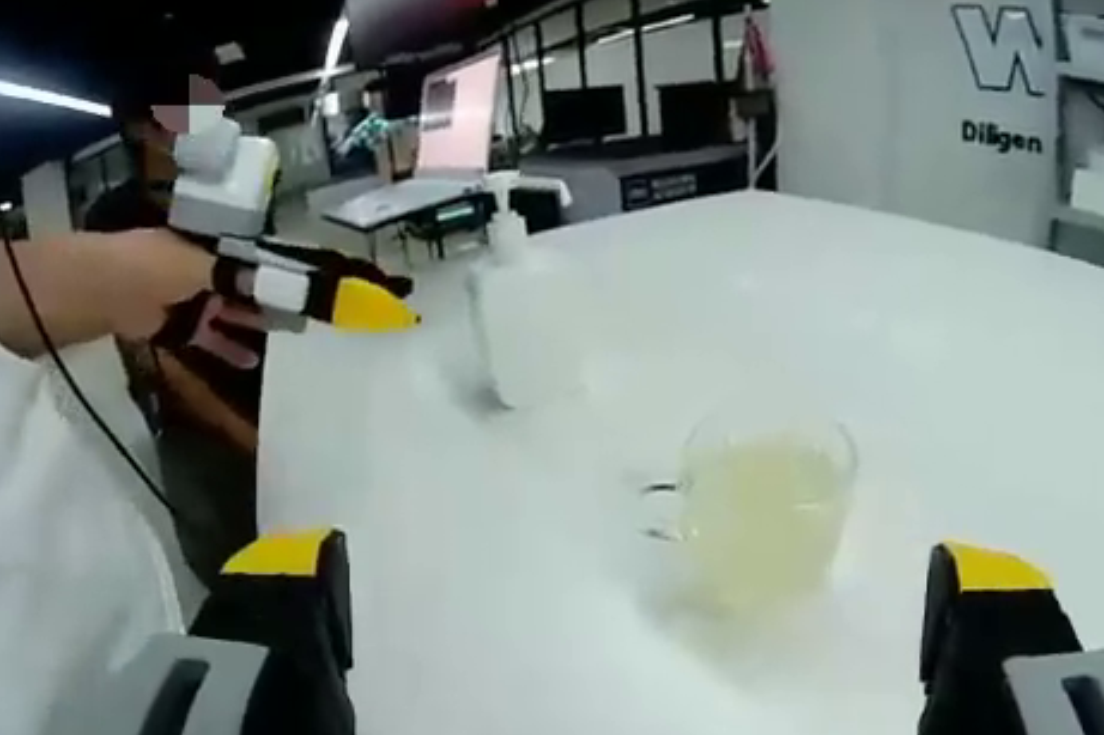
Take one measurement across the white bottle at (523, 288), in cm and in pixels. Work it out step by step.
Physical size ~ 8.4 cm
Opposite edges: (470, 294), (572, 284)
Size in pixels = sqrt((572 - 470)**2 + (294 - 284)**2) = 102 px
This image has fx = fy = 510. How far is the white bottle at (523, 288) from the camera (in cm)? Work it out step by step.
Depth = focal length * physical size / size in pixels = 510 * 8.4 / 102 = 42.0 cm
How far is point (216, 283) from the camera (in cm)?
23.1
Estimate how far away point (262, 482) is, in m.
0.334
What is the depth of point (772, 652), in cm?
19.9
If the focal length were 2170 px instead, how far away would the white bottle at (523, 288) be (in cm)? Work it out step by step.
Depth = focal length * physical size / size in pixels = 2170 * 8.4 / 102 = 178.7 cm
